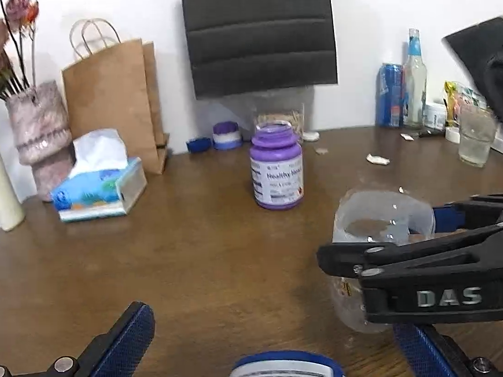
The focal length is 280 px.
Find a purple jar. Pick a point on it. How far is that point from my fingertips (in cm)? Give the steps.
Where the fingertips would meet: pixel (271, 296), depth ≈ 13.1 cm
Purple jar: pixel (275, 155), depth ≈ 31.3 cm
Ahead = object depth - fingertip depth = 31.3 - 13.1 = 18.2 cm
Right of the fingertips ≈ 0.4 cm
Down from the fingertips ≈ -11.1 cm
Total distance = sqrt(ahead^2 + right^2 + down^2) = sqrt(18.2^2 + 0.4^2 + (-11.1)^2) = 21.3 cm
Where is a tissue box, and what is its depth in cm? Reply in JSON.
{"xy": [97, 194], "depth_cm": 34.8}
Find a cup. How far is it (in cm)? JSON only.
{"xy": [479, 126], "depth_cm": 39.2}
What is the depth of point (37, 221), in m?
0.385
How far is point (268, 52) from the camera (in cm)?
41.1
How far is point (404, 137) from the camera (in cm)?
57.0
